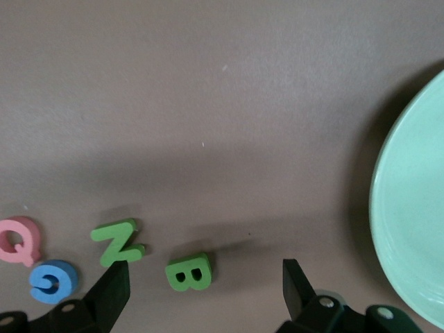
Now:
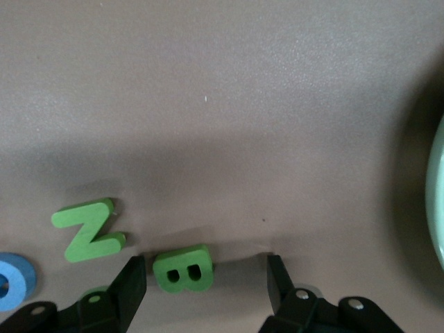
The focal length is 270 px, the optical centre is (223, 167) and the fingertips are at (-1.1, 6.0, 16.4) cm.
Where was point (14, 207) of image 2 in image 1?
[63, 225]
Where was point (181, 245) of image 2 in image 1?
[186, 254]
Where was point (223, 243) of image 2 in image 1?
[219, 251]
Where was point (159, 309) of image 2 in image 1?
[171, 303]
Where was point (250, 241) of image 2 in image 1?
[240, 249]
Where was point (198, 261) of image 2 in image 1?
[199, 265]
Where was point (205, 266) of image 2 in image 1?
[205, 269]
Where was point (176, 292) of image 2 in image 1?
[183, 289]
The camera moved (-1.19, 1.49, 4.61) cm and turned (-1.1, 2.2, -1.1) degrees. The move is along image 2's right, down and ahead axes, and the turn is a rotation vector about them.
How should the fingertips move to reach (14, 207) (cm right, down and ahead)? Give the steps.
Same point in image 1: (63, 225)
Lens distortion: small
With the camera's turn undone = (63, 225) rotated by (1.1, -2.2, 1.1) degrees = (48, 218)
Parallax in x = 48 - 14 = 34 px
Pixels from centre = 48 - 223 = -175 px
Depth = (focal length * move right - pixels from centre * move ahead) / parallax = (270 * (-1.19) - (-175) * 4.61) / 34 = (-321.3 - (-806.75)) / 34 = 485.45 / 34 = 14.3 cm
Right of the camera = (x - centre x) * depth / focal length = (14 - 223) * 14.3 / 270 = -11.1 cm
Down from the camera = (y - centre y) * depth / focal length = (207 - 167) * 14.3 / 270 = 2.1 cm
From the fingertips = (right, down, depth) - fingertips = (-11.1, 2.1, 14.3) - (-1.1, 6.0, 16.4) = (-10.0, -3.9, -2.1) cm
Between the fingers? no
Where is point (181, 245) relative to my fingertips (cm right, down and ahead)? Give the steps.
Same point in image 1: (186, 254)
Lens distortion: small
With the camera's turn undone = (186, 254) rotated by (1.1, -2.2, 1.1) degrees = (174, 248)
Parallax in x = 174 - 181 = -7 px, too small to triangulate
Depth by eye ≈ 15.1 cm
Right of the camera = (x - centre x) * depth / focal length = (181 - 223) * 15.1 / 270 = -2.3 cm
Down from the camera = (y - centre y) * depth / focal length = (245 - 167) * 15.1 / 270 = 4.4 cm
From the fingertips = (right, down, depth) - fingertips = (-2.3, 4.4, 15.1) - (-1.1, 6.0, 16.4) = (-1.2, -1.6, -1.3) cm
Between the fingers? maybe
